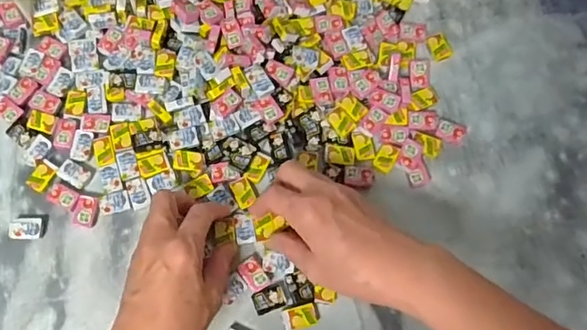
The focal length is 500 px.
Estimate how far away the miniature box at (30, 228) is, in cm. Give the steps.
Opposite edges: (8, 227), (47, 227)
True span ≈ 3.3 cm
Span in pixels = 47 − 8 = 39 px
Distance from the camera = focal length × true span / span in pixels = 500 × 3.3 / 39 = 42.3 cm
